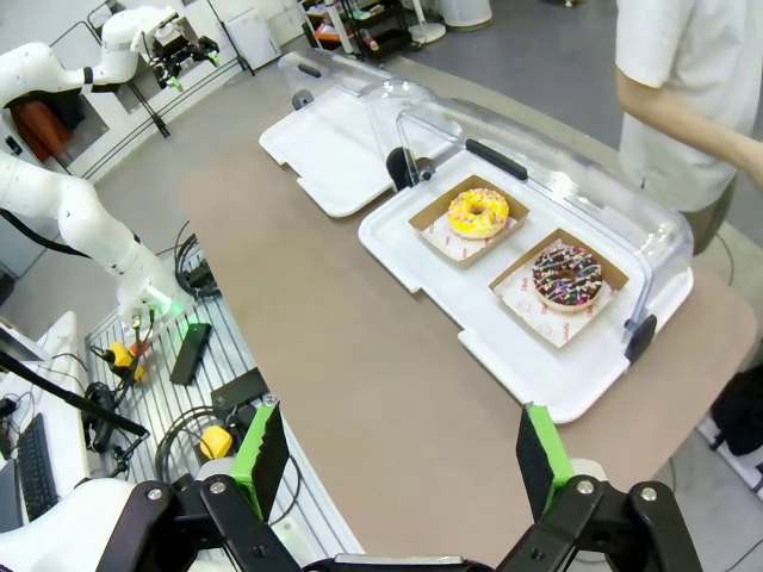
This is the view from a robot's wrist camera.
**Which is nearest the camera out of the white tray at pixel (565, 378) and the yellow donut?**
The white tray

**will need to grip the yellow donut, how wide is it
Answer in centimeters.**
9.1 cm

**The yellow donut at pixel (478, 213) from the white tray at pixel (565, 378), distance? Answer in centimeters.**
28.9 cm

